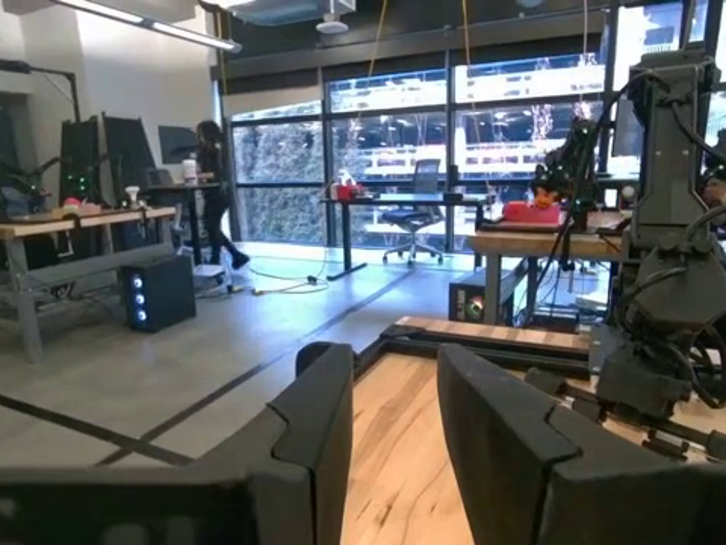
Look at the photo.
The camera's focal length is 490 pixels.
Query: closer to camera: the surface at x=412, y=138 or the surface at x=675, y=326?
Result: the surface at x=675, y=326
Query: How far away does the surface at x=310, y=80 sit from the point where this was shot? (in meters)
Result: ~5.10 metres
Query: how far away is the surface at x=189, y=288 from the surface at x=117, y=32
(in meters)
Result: ~2.69 metres
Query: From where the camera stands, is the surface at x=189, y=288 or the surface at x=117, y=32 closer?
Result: the surface at x=189, y=288
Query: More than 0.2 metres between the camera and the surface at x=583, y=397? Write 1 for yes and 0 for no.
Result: 1
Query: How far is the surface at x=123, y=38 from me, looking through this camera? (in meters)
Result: ~4.62 metres
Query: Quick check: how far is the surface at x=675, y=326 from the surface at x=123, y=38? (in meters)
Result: ~5.45 metres
